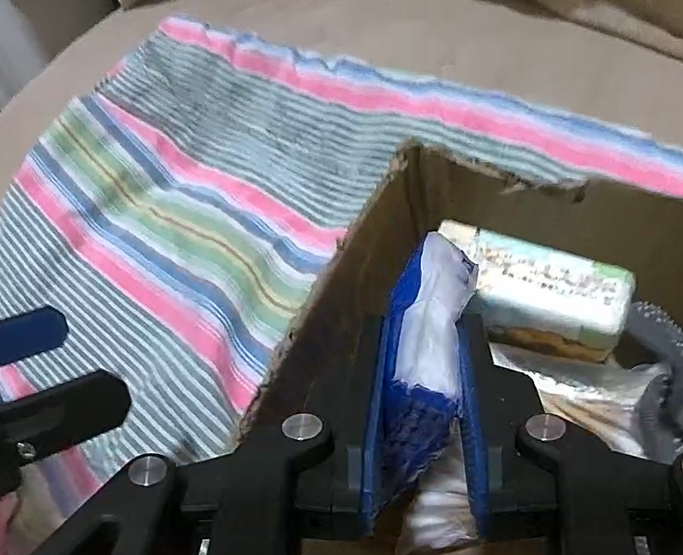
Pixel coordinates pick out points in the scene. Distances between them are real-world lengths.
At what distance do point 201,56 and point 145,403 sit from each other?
0.214m

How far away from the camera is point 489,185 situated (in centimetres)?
15.6

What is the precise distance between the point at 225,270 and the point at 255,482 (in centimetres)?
17.1

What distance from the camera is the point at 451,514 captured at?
132 millimetres

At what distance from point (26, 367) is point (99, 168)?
0.437 ft

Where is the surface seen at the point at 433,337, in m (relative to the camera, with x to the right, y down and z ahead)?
(0.020, 0.013, 0.111)

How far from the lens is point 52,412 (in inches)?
4.95

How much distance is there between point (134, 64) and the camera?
308mm

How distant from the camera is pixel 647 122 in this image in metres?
0.252

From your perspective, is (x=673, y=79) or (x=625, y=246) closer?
(x=625, y=246)

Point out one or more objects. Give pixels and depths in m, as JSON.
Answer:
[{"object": "striped towel", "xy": [163, 184], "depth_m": 0.313}, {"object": "torn cardboard box", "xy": [345, 292], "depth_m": 0.155}, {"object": "greenish tin", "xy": [542, 299], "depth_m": 0.140}]

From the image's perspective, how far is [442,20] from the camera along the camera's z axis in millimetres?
348

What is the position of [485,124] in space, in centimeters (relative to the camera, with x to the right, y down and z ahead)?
(6.9, -7.3, 22.9)

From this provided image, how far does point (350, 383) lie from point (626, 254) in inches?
4.06

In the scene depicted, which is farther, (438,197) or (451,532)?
(438,197)

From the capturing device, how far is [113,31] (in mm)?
501

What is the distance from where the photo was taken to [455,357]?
0.109m

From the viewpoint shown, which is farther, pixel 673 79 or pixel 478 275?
pixel 673 79
